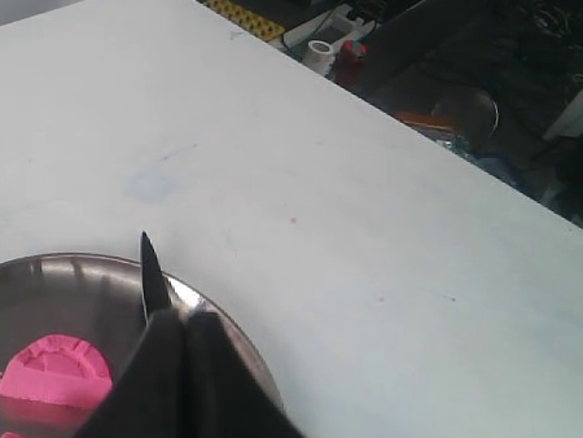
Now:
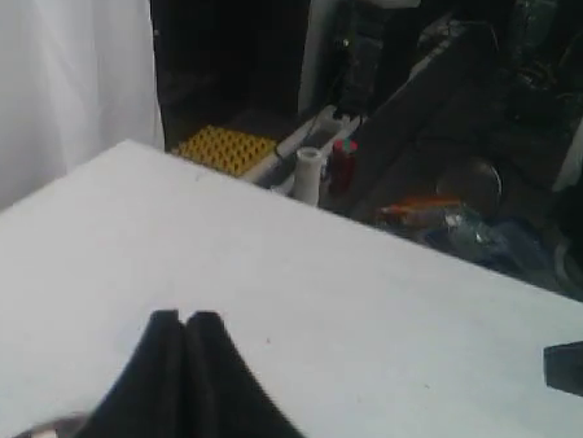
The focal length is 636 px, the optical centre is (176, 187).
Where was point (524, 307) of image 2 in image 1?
[555, 237]
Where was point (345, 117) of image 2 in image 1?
[359, 19]
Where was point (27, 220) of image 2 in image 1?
[40, 39]
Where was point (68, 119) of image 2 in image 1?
out of view
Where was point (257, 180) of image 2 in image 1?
hidden
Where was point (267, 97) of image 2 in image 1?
out of view
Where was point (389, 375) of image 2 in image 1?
[413, 276]
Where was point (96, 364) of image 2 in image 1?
[105, 205]
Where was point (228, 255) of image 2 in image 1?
[256, 123]
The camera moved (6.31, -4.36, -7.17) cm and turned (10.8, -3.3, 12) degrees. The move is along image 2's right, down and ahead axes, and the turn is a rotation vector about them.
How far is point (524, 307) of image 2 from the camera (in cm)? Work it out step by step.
Match in image 1: (555, 237)
Lens distortion: small
Without the rotation = (555, 237) rotated by (-10.8, 3.3, -12) degrees = (630, 274)
Parallax in x = 630 - 524 = 106 px
Pixels from centre = 630 - 176 = 454 px
Depth = (focal length * move right - pixels from centre * move ahead) / parallax = (636 * 6.31 - 454 * (-7.17)) / 106 = (4013.16 - (-3255.18)) / 106 = 7268.34 / 106 = 68.6 cm
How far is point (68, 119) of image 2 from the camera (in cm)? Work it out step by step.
Match in image 1: out of view, so can't triangulate
Depth ≈ 99.1 cm
